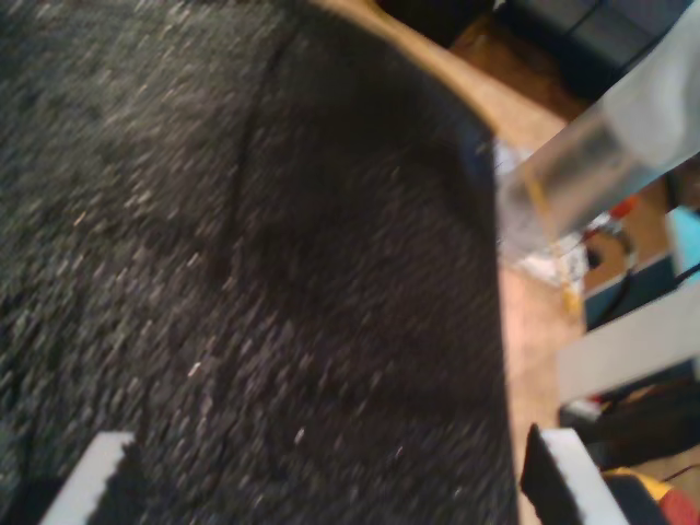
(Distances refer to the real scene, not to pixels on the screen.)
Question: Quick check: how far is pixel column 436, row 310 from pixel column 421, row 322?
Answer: About 2.1 centimetres

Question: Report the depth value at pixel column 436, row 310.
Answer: About 49.3 centimetres

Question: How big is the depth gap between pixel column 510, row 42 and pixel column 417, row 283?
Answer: About 237.1 centimetres

